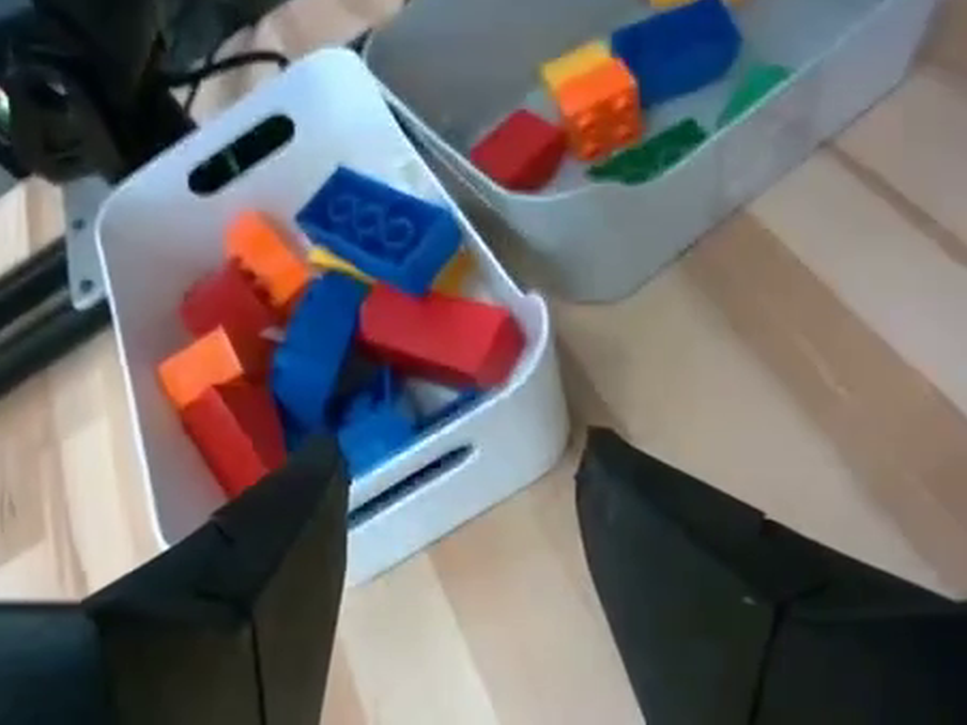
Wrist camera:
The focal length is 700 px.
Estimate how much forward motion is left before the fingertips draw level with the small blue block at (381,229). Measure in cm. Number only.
17.4
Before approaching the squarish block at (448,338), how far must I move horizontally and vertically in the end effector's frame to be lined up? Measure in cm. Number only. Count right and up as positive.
0.9, -3.2
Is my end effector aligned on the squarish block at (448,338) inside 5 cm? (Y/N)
Y
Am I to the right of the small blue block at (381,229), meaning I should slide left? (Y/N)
Y
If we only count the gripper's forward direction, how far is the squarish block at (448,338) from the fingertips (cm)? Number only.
15.2
